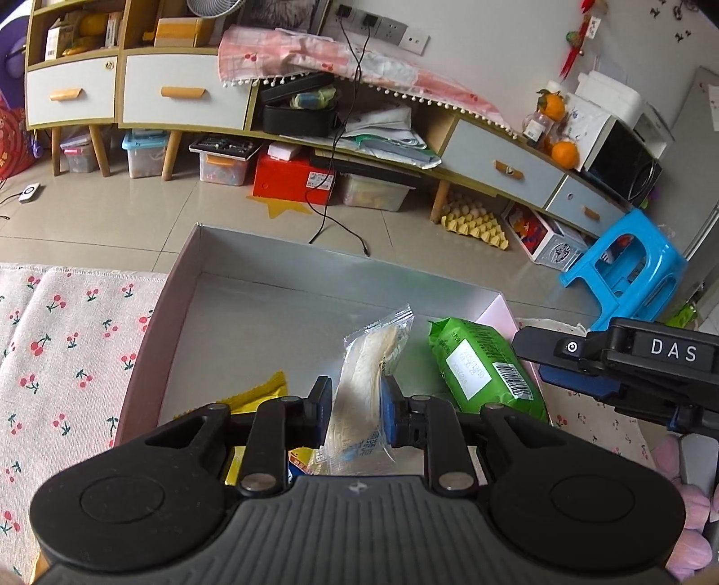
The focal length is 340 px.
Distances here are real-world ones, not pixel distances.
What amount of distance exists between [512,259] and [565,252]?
0.903 ft

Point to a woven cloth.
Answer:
(68,342)

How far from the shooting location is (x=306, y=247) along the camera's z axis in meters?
0.22

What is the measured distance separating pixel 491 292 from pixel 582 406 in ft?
0.52

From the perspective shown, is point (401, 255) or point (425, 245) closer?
point (401, 255)

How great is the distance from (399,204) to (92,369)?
3.265 ft

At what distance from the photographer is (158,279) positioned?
0.22 meters

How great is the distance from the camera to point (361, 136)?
0.80 m

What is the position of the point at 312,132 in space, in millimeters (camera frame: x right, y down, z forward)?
(-113, -442, 769)

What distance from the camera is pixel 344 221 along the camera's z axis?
0.93m

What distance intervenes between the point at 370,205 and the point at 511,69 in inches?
29.38

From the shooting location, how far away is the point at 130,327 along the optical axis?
0.602 feet

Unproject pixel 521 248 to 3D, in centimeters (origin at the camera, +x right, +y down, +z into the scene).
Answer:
(65.9, -23.0, 121.6)

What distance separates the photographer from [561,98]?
829 mm

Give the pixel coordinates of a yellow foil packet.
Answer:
(259, 394)

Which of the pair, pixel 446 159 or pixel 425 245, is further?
pixel 425 245

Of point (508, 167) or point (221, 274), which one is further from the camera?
point (508, 167)

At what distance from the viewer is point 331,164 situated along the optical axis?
85.3 centimetres

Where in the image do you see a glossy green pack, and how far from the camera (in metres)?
(481, 367), 0.200 metres

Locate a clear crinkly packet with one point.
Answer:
[366,383]

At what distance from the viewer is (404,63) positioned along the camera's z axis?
2.390 feet
